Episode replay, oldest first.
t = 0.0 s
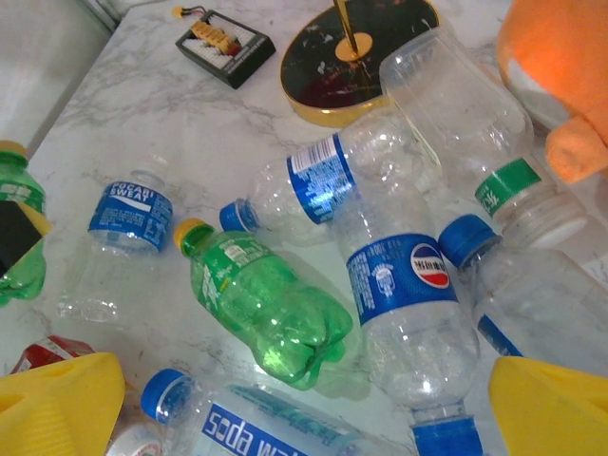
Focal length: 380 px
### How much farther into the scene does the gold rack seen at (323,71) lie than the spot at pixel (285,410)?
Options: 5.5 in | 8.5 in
5.5 in

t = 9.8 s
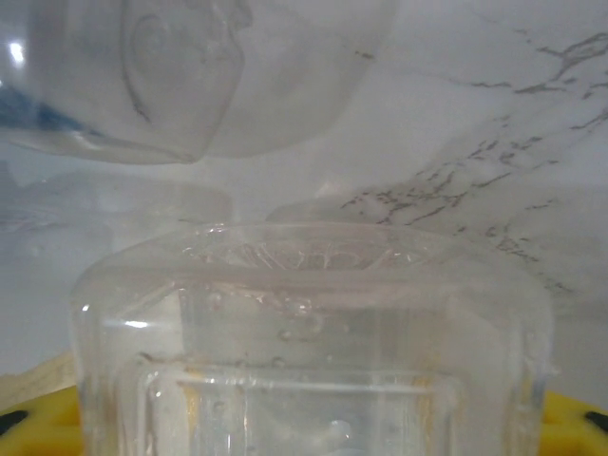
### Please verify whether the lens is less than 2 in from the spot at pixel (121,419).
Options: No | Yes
No

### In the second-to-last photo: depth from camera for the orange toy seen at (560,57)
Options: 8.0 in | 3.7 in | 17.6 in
8.0 in

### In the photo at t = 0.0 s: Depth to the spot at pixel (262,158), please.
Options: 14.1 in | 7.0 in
14.1 in

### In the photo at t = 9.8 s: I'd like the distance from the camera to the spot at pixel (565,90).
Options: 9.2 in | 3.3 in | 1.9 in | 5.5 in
3.3 in

